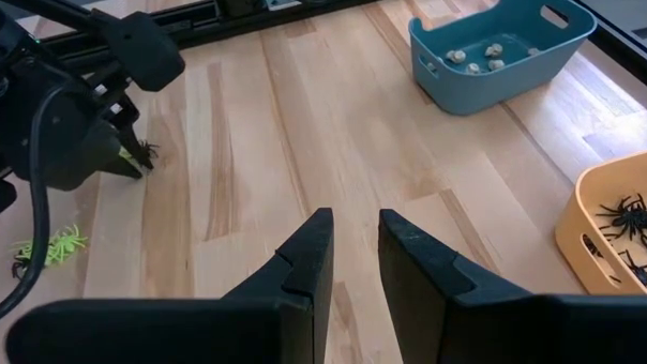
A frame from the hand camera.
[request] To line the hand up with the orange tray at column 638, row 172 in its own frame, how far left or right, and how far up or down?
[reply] 0.205 m to the right, 0.031 m down
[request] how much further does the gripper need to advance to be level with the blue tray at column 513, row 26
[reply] 0.314 m
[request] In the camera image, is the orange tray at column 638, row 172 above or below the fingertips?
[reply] above
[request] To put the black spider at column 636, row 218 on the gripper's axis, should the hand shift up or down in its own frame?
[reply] down
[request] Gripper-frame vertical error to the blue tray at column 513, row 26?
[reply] 0.069 m up
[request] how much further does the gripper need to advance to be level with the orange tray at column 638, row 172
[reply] 0.128 m
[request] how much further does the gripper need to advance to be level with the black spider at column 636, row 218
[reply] 0.127 m
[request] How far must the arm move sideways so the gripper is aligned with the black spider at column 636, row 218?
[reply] 0.214 m to the right
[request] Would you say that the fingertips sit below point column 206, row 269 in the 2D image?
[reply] no
